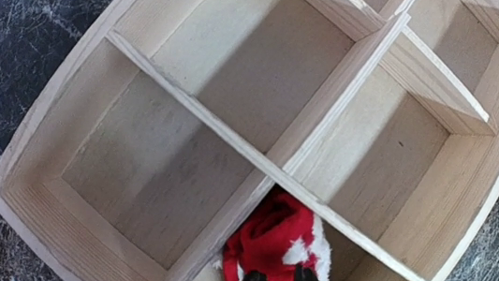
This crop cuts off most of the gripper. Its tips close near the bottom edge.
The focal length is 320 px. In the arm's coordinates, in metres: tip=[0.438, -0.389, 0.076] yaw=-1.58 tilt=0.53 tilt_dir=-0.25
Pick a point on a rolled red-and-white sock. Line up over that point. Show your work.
Rolled red-and-white sock: at (276, 244)
Spot straight below the gripper: (274, 263)
Gap right in the image ≈ 0.001 m
Gap up in the image ≈ 0.007 m
Image right, in the arm's axes = (cos(yaw), sin(yaw)) = (cos(-1.58), sin(-1.58)) = (-0.009, -1.000)
Image up, in the arm's axes = (-sin(yaw), cos(yaw)) = (1.000, -0.009)
Move = gap right × image right + gap up × image up = 0.001 × (-0.009, -1.000) + 0.007 × (1.000, -0.009) = (0.007, -0.001) m
Target = tip + move = (0.438, -0.389) + (0.007, -0.001) = (0.445, -0.390) m
Distance to move = √(0.007² + (-0.001)²) = 0.007 m
Lined up already (within 0.02 m)? 0.007 < 0.02, so yes
